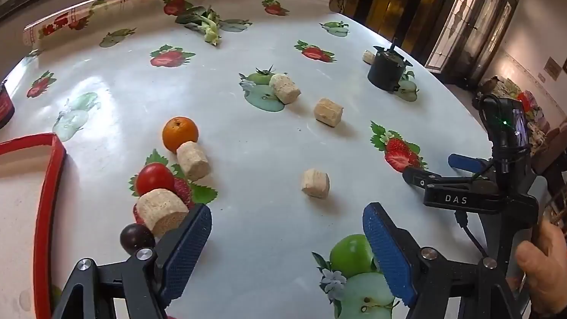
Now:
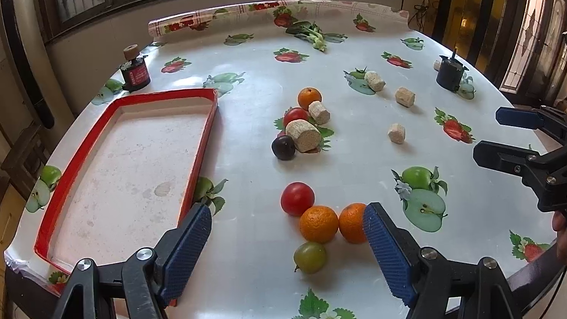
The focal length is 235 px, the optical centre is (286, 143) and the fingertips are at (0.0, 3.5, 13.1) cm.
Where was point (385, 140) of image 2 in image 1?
[298, 198]
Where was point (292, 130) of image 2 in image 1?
[143, 214]
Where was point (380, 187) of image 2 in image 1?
[296, 290]
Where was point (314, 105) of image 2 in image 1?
[183, 151]
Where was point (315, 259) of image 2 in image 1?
out of view
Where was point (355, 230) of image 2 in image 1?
out of view
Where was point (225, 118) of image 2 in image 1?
[72, 176]
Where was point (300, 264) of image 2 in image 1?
out of view
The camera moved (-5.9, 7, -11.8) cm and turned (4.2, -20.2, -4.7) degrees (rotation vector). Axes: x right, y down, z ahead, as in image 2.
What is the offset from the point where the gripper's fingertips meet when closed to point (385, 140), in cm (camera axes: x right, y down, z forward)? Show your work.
Match in image 1: (298, 198)
Lens distortion: small
Corrected for the turn = (298, 198) rotated by (-4.2, 20.2, 4.7) degrees = (381, 227)
Shift in y = 227 − 140 = 87 px
Pixels from centre = 227 − 143 = 84 px
Depth = (focal length × move down − pixels from centre × move ahead) ÷ shift = (235 × 7 − 84 × (-11.8)) ÷ 87 = (1645 − (-991.2)) ÷ 87 = 2636.2 ÷ 87 = 30.3 cm
Right of the camera ≈ 13.7 cm
Down from the camera ≈ -0.3 cm
Offset = (right, down, depth) − fingertips = (13.7, -0.3, 30.3) − (0.0, 3.5, 13.1) = (13.7, -3.8, 17.2) cm
Between the fingers? no
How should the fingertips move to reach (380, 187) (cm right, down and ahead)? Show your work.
Match in image 1: (296, 290)
Lens distortion: too large to triangulate
Estimated depth ≈ 24.8 cm
Right of the camera ≈ 10.7 cm
Down from the camera ≈ 5.1 cm
Offset = (right, down, depth) − fingertips = (10.7, 5.1, 24.8) − (0.0, 3.5, 13.1) = (10.7, 1.6, 11.7) cm
Between the fingers? no
